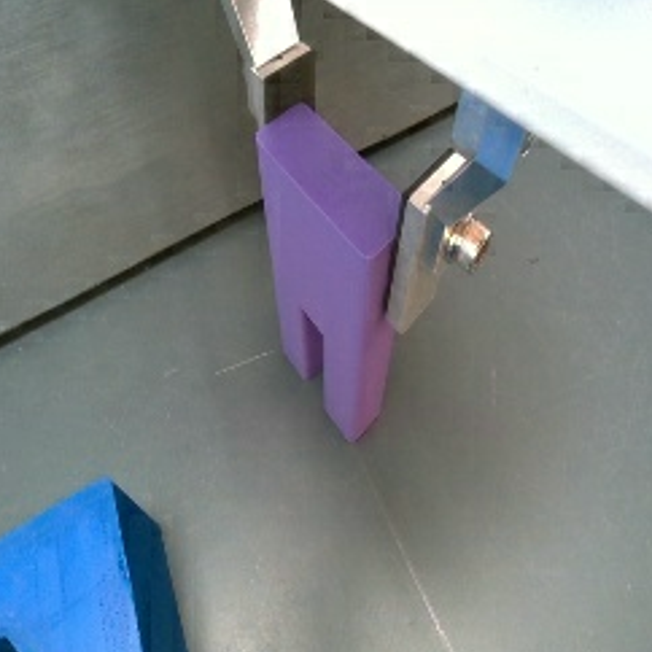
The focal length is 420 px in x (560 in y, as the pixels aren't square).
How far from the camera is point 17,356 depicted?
0.699ft

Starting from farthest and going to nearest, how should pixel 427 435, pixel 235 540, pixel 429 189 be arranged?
pixel 427 435, pixel 235 540, pixel 429 189

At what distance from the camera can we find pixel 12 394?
0.204 meters

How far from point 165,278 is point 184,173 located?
1.78 inches

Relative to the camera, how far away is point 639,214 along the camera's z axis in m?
0.258

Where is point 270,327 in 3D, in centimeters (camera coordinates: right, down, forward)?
(-2.9, 0.1, 22.2)

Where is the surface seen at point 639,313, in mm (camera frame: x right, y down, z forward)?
(168, -5, 228)

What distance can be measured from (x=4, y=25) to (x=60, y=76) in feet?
0.084

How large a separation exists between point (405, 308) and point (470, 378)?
0.091m

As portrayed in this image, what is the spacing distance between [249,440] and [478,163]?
136mm

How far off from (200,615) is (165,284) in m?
0.130

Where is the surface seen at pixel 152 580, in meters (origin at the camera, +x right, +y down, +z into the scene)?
(-0.061, 0.067, 0.146)

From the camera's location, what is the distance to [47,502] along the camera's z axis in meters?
0.183

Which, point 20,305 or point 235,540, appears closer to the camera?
point 235,540

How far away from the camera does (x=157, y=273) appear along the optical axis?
236 mm

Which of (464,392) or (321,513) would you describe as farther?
(464,392)

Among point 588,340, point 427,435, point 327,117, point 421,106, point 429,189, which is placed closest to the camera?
point 429,189

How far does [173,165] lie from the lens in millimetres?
229

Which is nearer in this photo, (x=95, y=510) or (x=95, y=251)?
(x=95, y=510)

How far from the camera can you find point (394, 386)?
8.21 inches

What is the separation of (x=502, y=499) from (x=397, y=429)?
0.165 ft

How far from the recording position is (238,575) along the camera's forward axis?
6.80 inches

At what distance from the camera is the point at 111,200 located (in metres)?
0.220
